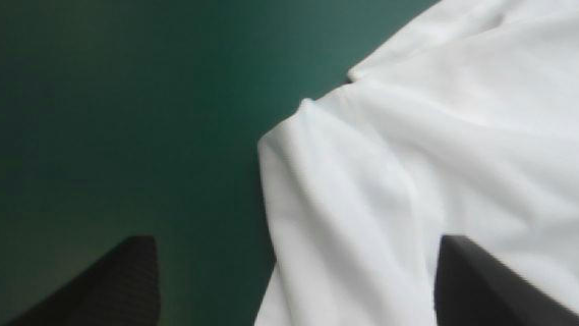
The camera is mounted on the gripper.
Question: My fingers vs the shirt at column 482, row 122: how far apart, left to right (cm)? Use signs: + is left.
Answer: -10.1

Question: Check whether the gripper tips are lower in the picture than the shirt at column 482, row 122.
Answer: yes

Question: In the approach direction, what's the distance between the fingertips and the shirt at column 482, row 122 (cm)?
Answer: 15.7

